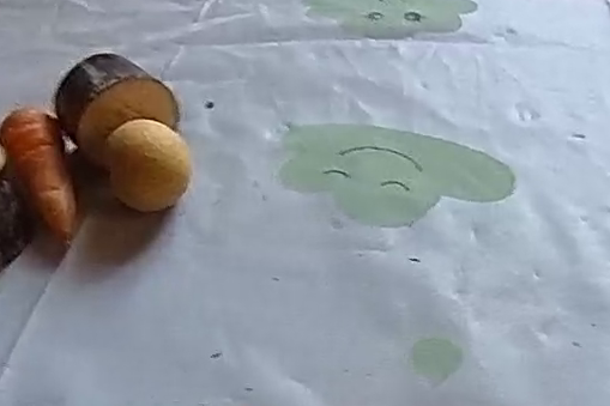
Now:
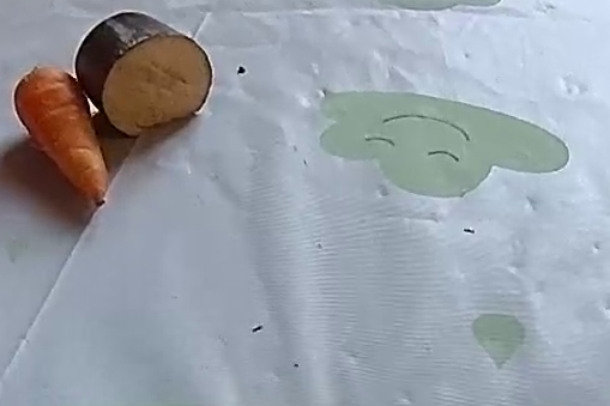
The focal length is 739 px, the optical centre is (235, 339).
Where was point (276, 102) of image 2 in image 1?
[240, 137]
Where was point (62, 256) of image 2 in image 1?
[39, 289]
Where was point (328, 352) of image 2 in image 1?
[278, 378]
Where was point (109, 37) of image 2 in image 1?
[83, 80]
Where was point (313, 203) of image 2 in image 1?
[270, 236]
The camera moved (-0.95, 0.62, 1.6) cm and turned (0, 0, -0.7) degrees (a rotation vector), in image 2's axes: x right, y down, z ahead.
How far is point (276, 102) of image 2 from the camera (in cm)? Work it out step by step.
Same point in image 1: (240, 137)
Lens distortion: too large to triangulate
Estimated depth: about 20.9 cm
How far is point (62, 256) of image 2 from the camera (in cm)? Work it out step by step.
Same point in image 1: (39, 289)
Lens distortion: small
Without the rotation = (39, 289) rotated by (0, 0, 0.7) degrees = (40, 287)
Parallax in y = 287 - 256 = 31 px
Pixels from centre = 287 - 339 = -52 px
Depth = (focal length * move down - pixels from centre * move ahead) / parallax = (739 * 0.62 - (-52) * 1.6) / 31 = (458.18 - (-83.2)) / 31 = 541.38 / 31 = 17.5 cm
